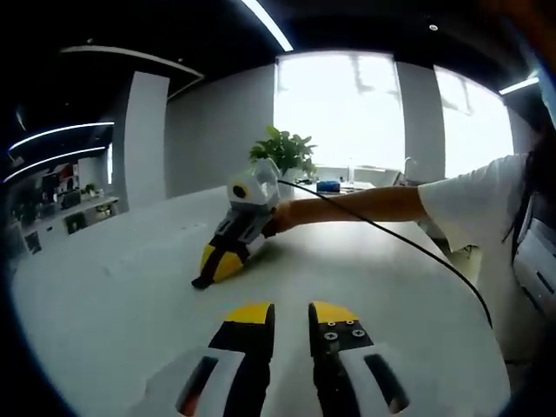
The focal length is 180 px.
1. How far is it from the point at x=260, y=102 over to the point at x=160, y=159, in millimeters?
1794 mm
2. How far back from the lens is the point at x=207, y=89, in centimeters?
248.6 cm
